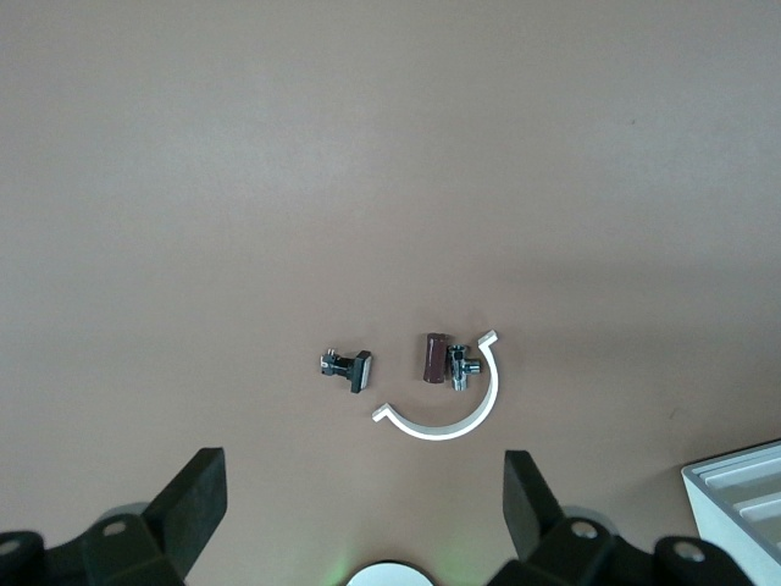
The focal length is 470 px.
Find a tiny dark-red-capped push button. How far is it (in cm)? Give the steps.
Pixel: (436, 359)
Edges: (434, 383), (438, 333)
Size in pixels = sqrt((438 - 434)**2 + (383 - 333)**2) = 50 px
Actual size ~ 6.5 cm
Distance = focal length * actual size / size in pixels = 470 * 6.5 / 50 = 61.1 cm
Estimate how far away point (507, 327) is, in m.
0.619
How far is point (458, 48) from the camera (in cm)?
55.7
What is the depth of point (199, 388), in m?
0.659
